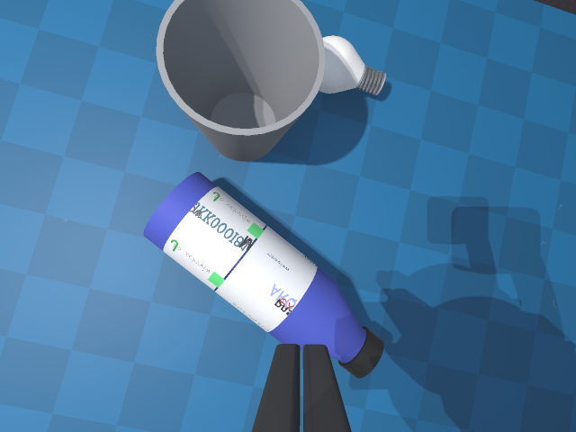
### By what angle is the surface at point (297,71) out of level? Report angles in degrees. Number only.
83

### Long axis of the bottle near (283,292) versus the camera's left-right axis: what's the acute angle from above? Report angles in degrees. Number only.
38

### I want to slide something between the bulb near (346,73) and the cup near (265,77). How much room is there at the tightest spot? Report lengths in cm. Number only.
2.6

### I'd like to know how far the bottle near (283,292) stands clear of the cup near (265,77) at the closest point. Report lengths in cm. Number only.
1.9

